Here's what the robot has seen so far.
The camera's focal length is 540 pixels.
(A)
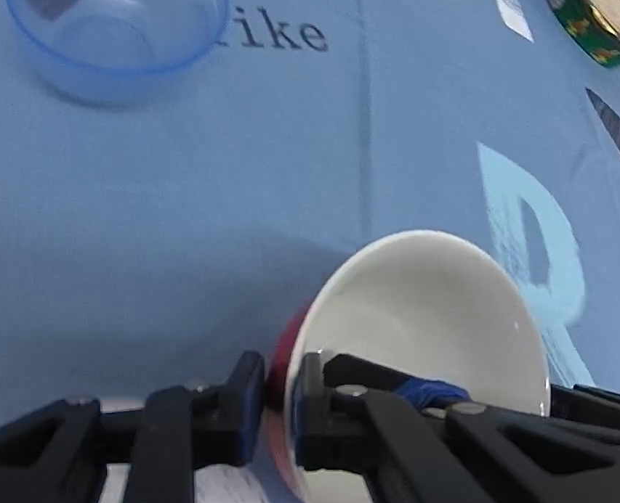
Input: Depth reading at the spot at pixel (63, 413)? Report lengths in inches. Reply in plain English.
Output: The spot at pixel (63, 413) sits 3.6 inches from the camera.
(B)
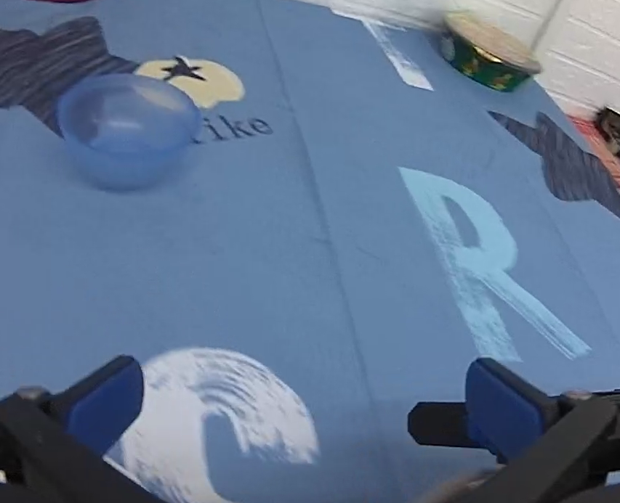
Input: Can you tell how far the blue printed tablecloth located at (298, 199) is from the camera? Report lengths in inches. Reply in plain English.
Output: The blue printed tablecloth located at (298, 199) has a depth from the camera of 16.1 inches.
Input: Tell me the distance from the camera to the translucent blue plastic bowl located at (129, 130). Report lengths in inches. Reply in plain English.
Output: The translucent blue plastic bowl located at (129, 130) appears at a camera distance of 15.6 inches.
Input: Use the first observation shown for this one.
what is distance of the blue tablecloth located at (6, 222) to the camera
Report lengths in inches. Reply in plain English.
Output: The camera is separated from the blue tablecloth located at (6, 222) by 7.4 inches.
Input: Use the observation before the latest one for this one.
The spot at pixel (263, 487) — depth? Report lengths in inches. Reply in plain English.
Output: Looking through the camera, the spot at pixel (263, 487) is about 7.8 inches away.
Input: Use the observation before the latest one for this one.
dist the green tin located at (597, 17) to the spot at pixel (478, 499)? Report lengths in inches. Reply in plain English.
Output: Taking depth into account, the green tin located at (597, 17) and the spot at pixel (478, 499) are 22.9 inches apart.
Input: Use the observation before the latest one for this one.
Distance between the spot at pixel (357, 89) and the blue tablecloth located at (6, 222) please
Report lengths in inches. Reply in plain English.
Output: A straight line from the spot at pixel (357, 89) to the blue tablecloth located at (6, 222) would be 8.2 inches long.
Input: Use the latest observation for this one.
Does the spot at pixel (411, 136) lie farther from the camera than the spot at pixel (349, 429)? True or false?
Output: True.
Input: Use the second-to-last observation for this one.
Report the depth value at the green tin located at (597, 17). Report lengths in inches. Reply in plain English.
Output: Judging by eye, the green tin located at (597, 17) is 19.1 inches from the camera.
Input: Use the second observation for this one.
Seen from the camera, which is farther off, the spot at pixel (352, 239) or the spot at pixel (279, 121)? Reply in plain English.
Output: Checking the spot at pixel (352, 239) against the spot at pixel (279, 121), the farther from the camera turns out to be the spot at pixel (279, 121).
